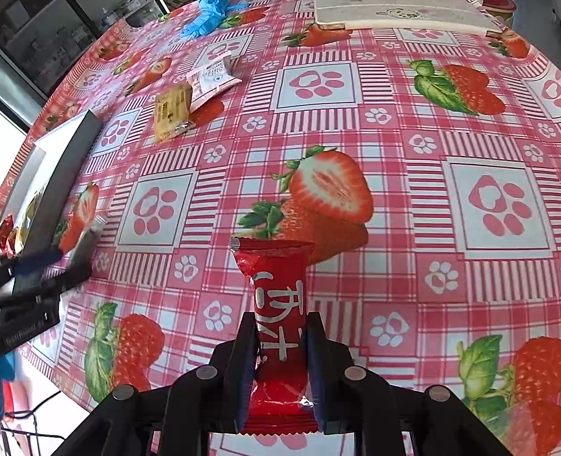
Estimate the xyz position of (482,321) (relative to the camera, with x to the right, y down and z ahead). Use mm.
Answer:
(107, 47, 111)

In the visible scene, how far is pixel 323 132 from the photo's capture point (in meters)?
0.19

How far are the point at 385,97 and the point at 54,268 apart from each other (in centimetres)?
36.0

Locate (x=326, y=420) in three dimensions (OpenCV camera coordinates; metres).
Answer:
(0.013, 0.052, 0.061)

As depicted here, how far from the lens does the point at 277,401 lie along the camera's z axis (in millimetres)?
93

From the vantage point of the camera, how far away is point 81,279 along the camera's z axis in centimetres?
18.5

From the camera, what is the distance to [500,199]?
13.4 cm

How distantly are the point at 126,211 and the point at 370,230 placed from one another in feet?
0.66

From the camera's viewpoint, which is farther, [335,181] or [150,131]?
[150,131]

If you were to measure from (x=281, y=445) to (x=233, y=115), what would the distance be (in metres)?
0.24

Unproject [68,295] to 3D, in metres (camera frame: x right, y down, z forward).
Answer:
(-0.202, 0.059, 0.199)

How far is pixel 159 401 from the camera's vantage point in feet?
0.21

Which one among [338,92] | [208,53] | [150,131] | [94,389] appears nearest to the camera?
[94,389]

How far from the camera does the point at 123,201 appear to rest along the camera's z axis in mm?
224

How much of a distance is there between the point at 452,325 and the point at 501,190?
3.77 inches

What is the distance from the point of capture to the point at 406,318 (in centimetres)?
12.5

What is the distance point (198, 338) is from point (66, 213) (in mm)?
243

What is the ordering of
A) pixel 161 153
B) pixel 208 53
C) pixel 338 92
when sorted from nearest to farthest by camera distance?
pixel 338 92, pixel 161 153, pixel 208 53

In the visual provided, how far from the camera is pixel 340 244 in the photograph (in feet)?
0.50

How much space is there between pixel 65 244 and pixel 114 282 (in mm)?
113

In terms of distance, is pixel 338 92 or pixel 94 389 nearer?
pixel 94 389

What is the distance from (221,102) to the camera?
24.2 cm

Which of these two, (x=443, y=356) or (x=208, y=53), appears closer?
(x=443, y=356)
